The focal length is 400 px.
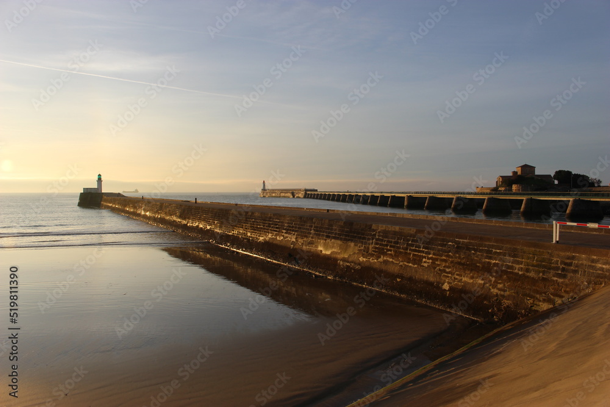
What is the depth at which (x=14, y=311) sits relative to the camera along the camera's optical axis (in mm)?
8984

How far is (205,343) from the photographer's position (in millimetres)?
7152

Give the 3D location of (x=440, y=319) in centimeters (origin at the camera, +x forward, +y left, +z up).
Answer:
(843, -284, -243)

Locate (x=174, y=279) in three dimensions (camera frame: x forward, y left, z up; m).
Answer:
(12.69, 4.10, -2.38)

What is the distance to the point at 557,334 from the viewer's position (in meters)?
4.92

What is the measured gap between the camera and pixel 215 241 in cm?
2319

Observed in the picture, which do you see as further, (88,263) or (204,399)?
(88,263)

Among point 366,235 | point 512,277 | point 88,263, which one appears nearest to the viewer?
point 512,277

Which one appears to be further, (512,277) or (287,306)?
(287,306)

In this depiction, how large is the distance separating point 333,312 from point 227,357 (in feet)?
10.9

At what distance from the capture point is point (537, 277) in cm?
757

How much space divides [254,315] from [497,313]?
5.04 m

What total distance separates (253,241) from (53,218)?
3498 centimetres

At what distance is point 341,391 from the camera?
543cm

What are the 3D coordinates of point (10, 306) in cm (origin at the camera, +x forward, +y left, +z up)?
(942, 690, -240)

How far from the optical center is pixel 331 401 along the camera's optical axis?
516 cm

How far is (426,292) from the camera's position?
976 centimetres

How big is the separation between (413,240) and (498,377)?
702 cm

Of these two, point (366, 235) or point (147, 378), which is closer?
point (147, 378)

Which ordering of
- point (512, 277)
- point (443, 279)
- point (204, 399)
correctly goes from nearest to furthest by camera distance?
1. point (204, 399)
2. point (512, 277)
3. point (443, 279)

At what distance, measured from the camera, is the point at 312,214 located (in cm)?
2128

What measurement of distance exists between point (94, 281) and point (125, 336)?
558 cm

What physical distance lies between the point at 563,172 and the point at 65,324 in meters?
87.4
